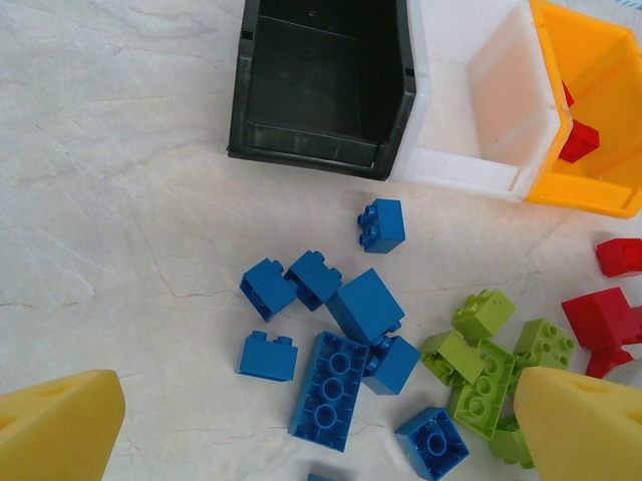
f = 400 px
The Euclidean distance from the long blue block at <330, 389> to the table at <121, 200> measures one hundred eighty-seven millimetres.
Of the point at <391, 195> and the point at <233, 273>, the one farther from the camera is the point at <391, 195>.
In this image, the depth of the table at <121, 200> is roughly two hundred sixty-eight millimetres.
